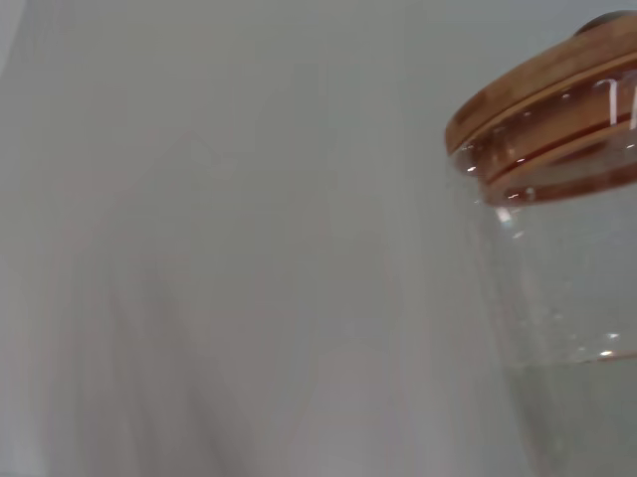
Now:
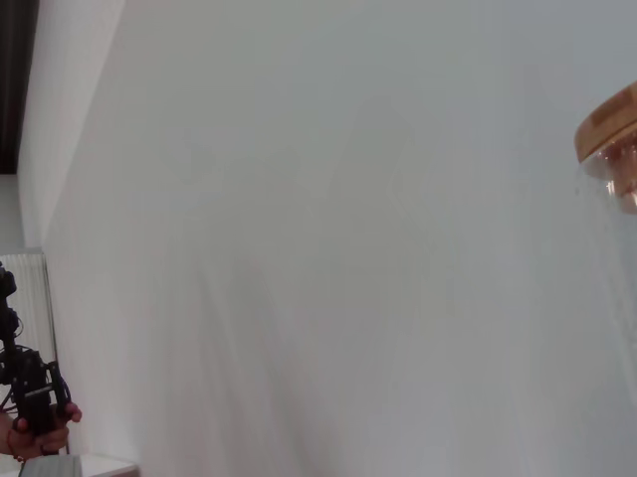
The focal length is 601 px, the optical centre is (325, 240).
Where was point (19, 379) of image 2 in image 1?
out of view
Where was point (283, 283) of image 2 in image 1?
[194, 284]
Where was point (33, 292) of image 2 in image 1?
out of view
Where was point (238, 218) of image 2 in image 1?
[148, 219]
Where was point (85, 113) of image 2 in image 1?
out of view
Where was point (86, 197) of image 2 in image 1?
out of view
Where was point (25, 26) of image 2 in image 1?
out of view
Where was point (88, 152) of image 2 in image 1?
out of view
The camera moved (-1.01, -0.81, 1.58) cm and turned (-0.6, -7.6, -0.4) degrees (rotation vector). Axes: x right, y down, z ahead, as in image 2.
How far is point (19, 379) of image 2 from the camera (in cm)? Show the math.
In image 1: out of view, so can't triangulate
Depth: about 100.2 cm
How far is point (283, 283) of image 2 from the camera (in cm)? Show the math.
In image 1: (194, 284)
Lens distortion: small
Corrected for the turn = (194, 284) rotated by (0.6, 7.6, 0.4) degrees = (275, 276)
Disparity in x = 275 - 283 = -8 px, too small to triangulate
Depth: about 84.6 cm
